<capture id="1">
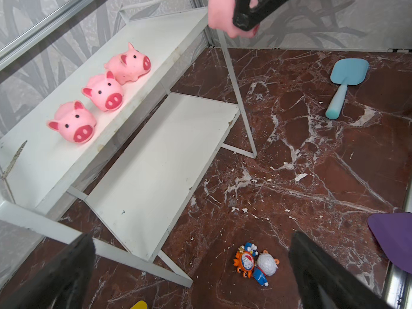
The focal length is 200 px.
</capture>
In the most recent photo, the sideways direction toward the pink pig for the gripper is left.
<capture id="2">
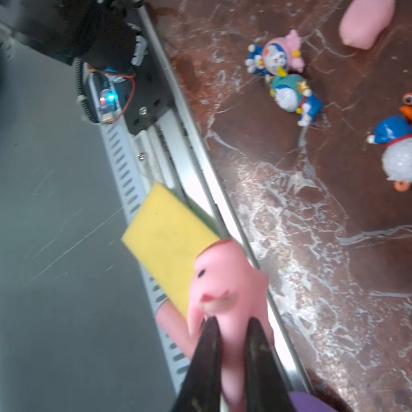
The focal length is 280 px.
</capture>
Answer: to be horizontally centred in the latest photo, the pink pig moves left.
